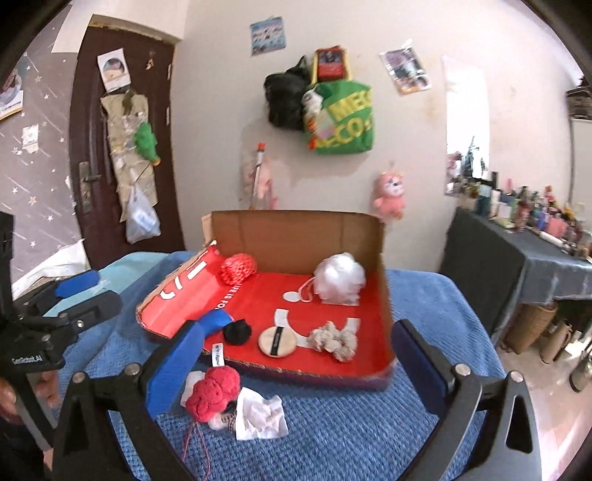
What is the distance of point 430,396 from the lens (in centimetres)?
6.1

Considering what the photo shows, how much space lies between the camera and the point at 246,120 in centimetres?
111.4

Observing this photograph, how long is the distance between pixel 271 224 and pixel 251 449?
378mm

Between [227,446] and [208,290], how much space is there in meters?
0.293

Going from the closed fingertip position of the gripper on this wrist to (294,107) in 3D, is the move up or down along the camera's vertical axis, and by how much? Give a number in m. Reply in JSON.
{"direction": "up", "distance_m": 0.729}

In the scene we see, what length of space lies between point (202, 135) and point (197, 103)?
241 mm

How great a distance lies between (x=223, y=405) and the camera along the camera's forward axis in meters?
0.190

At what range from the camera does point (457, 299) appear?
0.365m

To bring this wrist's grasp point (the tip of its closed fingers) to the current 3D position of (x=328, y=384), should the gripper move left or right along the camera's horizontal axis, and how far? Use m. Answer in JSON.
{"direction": "right", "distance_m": 0.035}

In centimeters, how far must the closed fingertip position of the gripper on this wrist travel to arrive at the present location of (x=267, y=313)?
24.6

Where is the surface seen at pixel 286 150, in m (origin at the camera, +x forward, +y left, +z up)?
(1.150, 0.056, 0.584)

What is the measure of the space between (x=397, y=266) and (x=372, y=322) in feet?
3.574

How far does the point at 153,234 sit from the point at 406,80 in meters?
1.615

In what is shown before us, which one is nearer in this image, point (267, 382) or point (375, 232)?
point (267, 382)

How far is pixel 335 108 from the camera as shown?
33.91 inches

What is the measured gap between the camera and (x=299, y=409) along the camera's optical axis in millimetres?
213

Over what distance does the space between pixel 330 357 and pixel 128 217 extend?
4.004 ft

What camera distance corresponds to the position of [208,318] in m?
0.326

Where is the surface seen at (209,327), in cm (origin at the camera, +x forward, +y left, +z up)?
(31.4, 13.2, -10.7)

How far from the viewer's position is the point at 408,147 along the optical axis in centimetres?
99.2

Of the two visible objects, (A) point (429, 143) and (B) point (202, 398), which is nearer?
(B) point (202, 398)

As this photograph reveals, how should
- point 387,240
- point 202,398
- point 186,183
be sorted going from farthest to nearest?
point 186,183 > point 387,240 > point 202,398

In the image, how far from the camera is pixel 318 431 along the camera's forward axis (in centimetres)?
18.6

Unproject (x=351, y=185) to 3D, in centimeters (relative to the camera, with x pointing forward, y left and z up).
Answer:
(115.8, -29.6, 38.4)

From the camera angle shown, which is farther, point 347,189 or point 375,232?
point 347,189

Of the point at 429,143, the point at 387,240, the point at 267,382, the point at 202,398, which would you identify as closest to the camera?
the point at 202,398

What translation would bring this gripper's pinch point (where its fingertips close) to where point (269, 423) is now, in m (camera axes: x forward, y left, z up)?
(0.062, 0.029, -0.140)
